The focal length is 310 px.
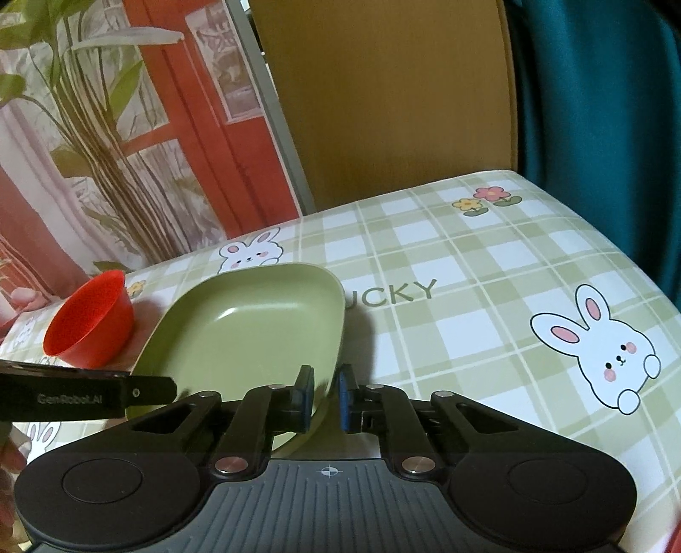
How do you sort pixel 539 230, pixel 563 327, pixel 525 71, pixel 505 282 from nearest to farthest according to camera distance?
pixel 563 327 → pixel 505 282 → pixel 539 230 → pixel 525 71

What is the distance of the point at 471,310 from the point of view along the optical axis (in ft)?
0.64

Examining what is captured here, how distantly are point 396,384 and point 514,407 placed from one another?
69mm

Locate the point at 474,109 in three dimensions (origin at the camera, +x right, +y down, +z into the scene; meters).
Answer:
(0.187, -0.233, 0.317)

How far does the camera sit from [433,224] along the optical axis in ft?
0.93

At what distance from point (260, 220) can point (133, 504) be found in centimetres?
39.3

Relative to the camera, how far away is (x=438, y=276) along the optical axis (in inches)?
9.02

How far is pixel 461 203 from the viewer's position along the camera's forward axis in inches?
11.85

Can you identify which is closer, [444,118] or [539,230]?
[539,230]

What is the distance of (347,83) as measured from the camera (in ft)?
1.00

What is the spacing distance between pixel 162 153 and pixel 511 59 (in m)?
0.45

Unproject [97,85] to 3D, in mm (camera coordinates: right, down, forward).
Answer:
(-271, -248, 239)

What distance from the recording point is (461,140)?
0.35 meters

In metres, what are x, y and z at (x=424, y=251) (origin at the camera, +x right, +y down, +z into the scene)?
(0.083, -0.037, 0.256)

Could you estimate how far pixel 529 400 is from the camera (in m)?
0.14

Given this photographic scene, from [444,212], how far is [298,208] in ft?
0.60

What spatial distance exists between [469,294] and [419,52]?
28.9 centimetres

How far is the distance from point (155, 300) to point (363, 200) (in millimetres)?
266

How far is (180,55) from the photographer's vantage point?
0.808ft

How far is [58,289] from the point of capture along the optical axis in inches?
17.54

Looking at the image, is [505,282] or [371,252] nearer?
[505,282]

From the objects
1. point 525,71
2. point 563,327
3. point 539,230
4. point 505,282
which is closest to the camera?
point 563,327

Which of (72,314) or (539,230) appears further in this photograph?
(72,314)
